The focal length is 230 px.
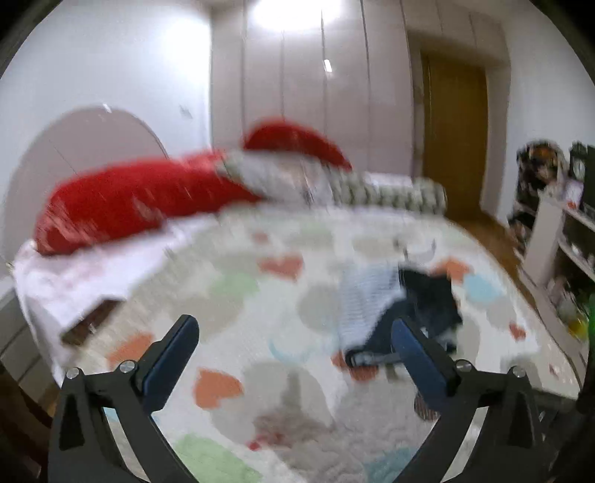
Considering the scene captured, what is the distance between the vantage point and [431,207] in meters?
0.673

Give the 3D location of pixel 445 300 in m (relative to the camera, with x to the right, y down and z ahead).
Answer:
(0.203, 0.070, 0.256)

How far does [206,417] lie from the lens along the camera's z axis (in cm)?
17.5

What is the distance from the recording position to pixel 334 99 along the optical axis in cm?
179.0

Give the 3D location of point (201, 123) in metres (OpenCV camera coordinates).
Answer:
(-0.984, -1.325, 1.992)

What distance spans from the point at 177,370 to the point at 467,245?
65.9 centimetres

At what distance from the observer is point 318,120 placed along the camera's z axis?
191.8cm

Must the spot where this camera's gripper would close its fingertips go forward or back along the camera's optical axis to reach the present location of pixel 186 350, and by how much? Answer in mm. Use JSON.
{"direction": "back", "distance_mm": 43}

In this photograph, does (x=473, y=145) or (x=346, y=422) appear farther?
(x=473, y=145)

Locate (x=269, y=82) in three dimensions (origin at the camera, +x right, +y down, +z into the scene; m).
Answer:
(-0.253, -1.647, 1.806)

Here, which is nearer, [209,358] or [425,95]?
[209,358]

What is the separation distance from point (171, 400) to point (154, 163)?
0.756 meters

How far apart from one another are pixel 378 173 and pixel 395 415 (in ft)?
7.148

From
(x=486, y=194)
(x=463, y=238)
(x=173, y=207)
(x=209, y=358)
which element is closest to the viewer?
(x=209, y=358)

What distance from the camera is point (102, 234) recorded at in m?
0.540

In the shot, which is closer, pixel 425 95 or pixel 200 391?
pixel 200 391

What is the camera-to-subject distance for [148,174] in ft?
1.978

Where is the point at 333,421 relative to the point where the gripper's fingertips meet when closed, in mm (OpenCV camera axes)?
(38, 135, 46)

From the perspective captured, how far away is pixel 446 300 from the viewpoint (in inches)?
10.06

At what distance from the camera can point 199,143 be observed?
2013mm

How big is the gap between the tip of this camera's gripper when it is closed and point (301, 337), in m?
0.174

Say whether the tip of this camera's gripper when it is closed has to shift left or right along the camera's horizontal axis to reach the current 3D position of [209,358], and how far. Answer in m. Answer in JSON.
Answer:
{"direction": "left", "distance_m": 0.107}

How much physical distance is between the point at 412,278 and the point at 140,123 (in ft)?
6.229

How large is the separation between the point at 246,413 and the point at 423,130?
296.6cm

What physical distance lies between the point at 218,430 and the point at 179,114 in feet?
7.429

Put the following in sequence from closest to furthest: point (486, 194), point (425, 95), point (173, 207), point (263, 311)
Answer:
point (263, 311)
point (173, 207)
point (425, 95)
point (486, 194)

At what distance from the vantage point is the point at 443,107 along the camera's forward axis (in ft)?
6.307
